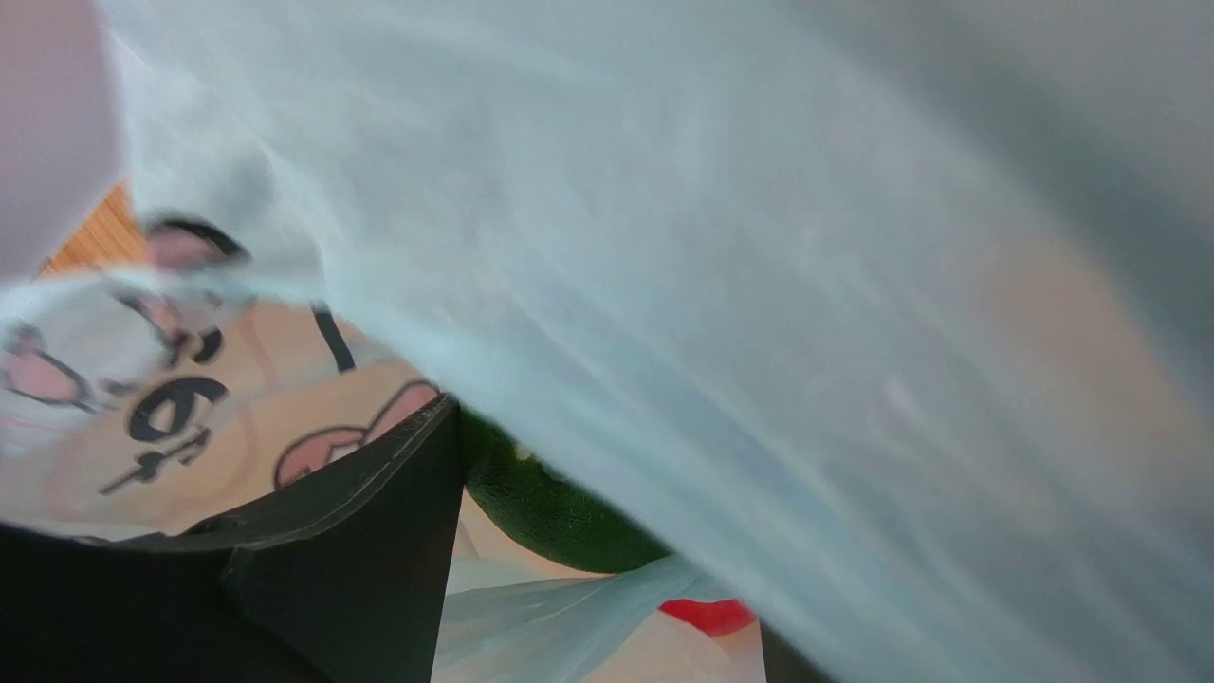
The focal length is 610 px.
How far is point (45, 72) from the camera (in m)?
0.42
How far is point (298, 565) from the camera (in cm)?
6.7
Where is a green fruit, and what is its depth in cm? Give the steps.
Pixel: (548, 498)
Edge pixels: (464, 455), (631, 570)
Apparent span = √((631 − 464)² + (570 − 455)²) = 203 px
Physical span ≈ 4.3 cm
Depth = focal length × physical span / apparent span = 610 × 4.3 / 203 = 12.9 cm
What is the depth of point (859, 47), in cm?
21.7
